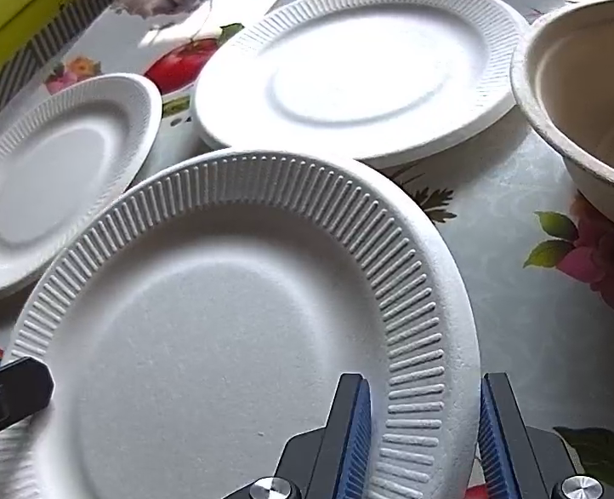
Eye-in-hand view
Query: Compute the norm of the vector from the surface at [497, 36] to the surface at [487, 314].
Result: Straight line: 15.7 centimetres.
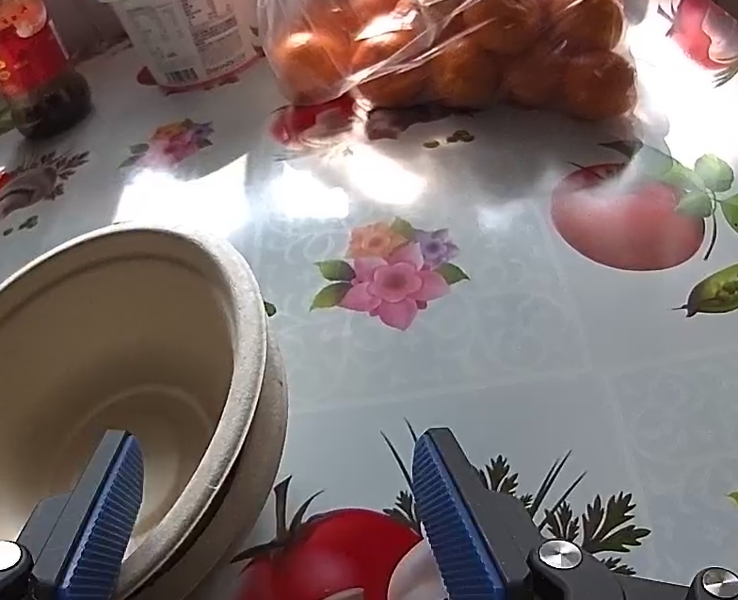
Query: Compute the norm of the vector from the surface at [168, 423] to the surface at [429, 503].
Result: Straight line: 10.1 centimetres.
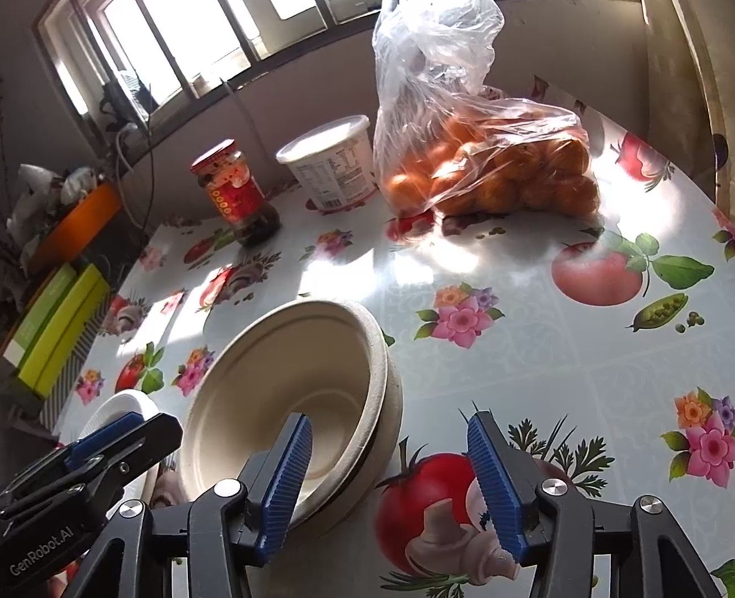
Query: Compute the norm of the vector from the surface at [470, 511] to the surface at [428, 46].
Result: Straight line: 25.9 centimetres.
